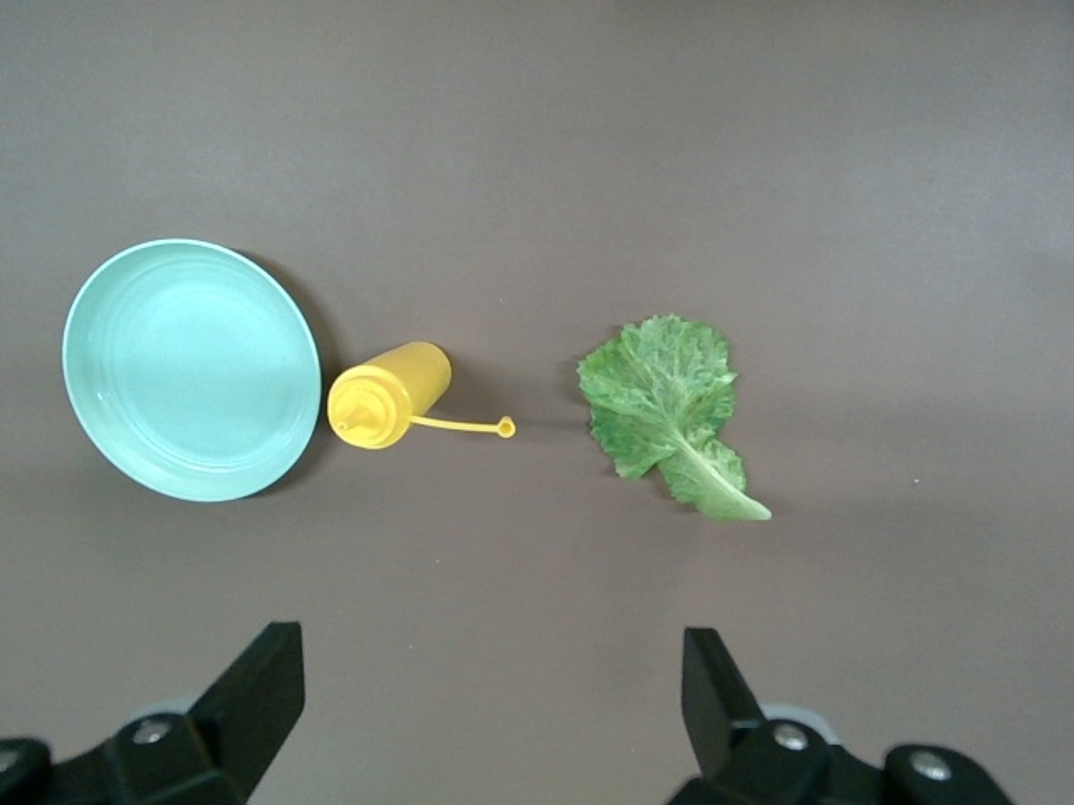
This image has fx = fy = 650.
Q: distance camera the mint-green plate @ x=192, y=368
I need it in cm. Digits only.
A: 50.3
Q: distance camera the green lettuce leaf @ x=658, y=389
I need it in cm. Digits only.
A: 47.3
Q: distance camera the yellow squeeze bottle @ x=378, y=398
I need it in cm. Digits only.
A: 35.0
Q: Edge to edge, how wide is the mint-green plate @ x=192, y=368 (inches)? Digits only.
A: 7.7
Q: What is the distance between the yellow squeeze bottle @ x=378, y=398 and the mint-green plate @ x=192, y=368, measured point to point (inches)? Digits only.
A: 9.5
